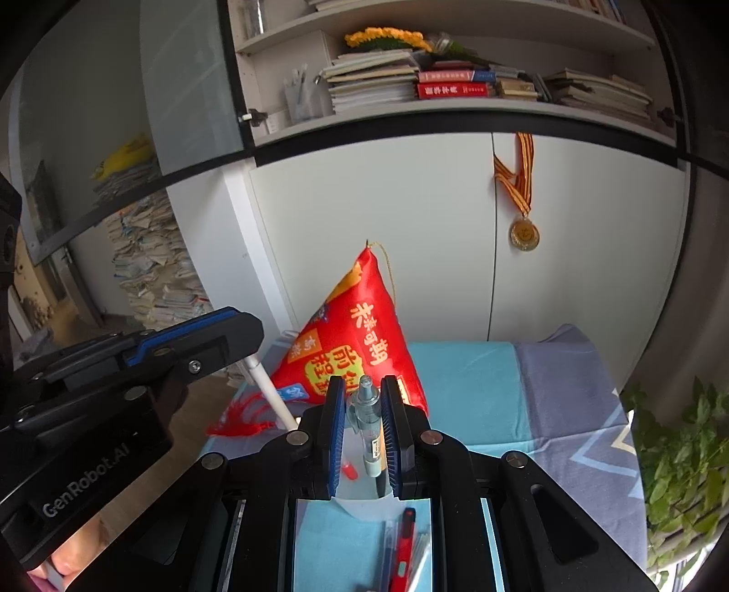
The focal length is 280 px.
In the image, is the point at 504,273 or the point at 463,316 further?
the point at 463,316

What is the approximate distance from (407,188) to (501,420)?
0.43m

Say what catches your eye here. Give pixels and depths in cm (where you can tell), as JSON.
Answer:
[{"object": "blue table cover", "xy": [460, 378], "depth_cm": 36.4}, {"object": "red bag", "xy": [359, 345], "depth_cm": 28.9}, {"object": "clear pen", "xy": [368, 412]}, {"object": "white cup", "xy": [364, 507]}]

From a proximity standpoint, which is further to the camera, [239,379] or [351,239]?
[239,379]

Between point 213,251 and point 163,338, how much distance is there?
0.64 metres

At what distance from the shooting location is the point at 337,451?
8.0 cm

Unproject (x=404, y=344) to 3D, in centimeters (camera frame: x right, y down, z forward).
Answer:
(5.0, 4.0, 32.7)

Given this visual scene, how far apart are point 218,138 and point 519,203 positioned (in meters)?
0.60

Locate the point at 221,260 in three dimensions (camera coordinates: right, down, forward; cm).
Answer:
(-36.0, -12.9, 64.7)

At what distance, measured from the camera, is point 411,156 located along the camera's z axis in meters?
0.46

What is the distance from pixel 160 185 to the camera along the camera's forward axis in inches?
13.47

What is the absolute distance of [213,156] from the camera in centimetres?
43.7

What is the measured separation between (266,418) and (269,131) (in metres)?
0.63

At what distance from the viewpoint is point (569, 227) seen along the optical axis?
1.413ft

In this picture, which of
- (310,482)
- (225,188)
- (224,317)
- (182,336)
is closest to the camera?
(310,482)

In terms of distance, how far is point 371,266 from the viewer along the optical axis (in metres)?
0.30

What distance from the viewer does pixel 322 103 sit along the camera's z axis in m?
0.47

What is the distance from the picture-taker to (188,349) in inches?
3.42
